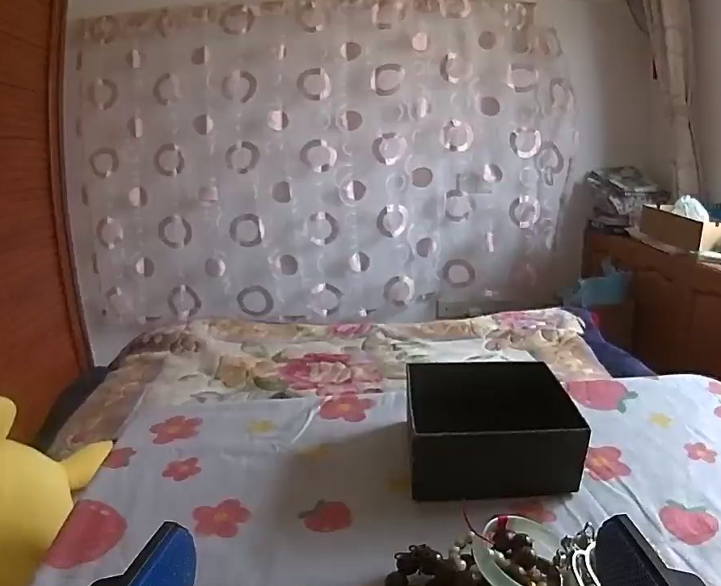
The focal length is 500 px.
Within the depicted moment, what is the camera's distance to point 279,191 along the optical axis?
83.67 inches

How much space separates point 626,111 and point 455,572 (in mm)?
2566

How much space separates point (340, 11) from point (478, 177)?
0.98m

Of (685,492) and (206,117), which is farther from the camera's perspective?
(206,117)

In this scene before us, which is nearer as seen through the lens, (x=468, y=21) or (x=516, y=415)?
(x=516, y=415)

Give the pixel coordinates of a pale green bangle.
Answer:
(514, 574)

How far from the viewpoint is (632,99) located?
2.15 metres

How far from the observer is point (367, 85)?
2051mm

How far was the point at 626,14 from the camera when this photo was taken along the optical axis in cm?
204.3

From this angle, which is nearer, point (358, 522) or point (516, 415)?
point (358, 522)

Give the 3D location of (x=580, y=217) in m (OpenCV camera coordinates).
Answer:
(1.064, -0.406, 2.265)

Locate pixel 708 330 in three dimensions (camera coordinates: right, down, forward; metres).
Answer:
(1.224, 0.080, 1.449)

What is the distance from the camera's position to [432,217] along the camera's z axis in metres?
2.22

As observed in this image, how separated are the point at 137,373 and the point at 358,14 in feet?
5.67

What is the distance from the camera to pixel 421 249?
2.25 meters

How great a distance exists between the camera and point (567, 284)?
2334 mm

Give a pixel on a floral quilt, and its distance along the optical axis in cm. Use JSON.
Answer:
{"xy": [348, 352], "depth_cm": 135.6}

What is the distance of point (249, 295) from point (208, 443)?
6.015 ft

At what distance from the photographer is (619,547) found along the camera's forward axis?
8.0 centimetres
